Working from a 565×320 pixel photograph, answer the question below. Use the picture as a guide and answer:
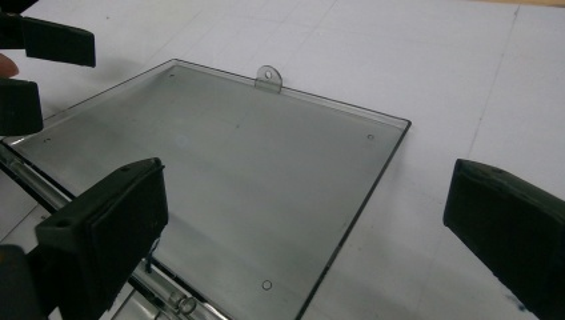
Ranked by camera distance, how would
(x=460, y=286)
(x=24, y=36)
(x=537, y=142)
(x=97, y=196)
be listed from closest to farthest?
1. (x=97, y=196)
2. (x=460, y=286)
3. (x=537, y=142)
4. (x=24, y=36)

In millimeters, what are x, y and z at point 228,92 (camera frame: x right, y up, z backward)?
(-36, 45, -197)

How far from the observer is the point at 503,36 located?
17.2cm

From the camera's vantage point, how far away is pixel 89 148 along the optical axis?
195mm

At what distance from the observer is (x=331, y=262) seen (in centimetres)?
12.4

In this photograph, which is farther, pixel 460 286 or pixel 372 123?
pixel 372 123

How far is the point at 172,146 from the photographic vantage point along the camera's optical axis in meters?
0.180

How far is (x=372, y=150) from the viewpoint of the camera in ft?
0.490

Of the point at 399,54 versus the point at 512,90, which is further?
the point at 399,54

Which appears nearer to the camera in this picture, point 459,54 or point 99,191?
point 99,191

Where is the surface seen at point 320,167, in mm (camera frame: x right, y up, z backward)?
(20, -4, -150)

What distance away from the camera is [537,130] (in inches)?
5.37

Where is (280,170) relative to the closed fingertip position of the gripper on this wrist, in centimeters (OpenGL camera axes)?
(-1.0, 0.1, -4.2)

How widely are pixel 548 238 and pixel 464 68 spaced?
12.9cm

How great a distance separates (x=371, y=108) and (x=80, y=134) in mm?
199

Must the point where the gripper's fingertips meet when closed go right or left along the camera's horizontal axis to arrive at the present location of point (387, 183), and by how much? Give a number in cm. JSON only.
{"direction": "right", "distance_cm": 4.1}

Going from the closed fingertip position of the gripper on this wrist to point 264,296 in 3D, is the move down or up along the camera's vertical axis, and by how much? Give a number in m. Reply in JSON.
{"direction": "down", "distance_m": 0.051}

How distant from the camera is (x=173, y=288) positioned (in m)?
0.088

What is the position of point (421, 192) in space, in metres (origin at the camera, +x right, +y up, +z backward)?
(0.064, -0.015, -0.132)

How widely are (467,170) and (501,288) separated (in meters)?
0.056

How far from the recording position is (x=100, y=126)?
0.673ft

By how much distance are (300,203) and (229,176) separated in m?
0.043

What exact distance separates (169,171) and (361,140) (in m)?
0.110

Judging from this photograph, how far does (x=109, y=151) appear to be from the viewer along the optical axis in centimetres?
18.9

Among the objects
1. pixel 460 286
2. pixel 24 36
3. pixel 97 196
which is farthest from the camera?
pixel 24 36

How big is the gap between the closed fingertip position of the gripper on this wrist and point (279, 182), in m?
0.040

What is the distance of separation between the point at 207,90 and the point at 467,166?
16.6 centimetres
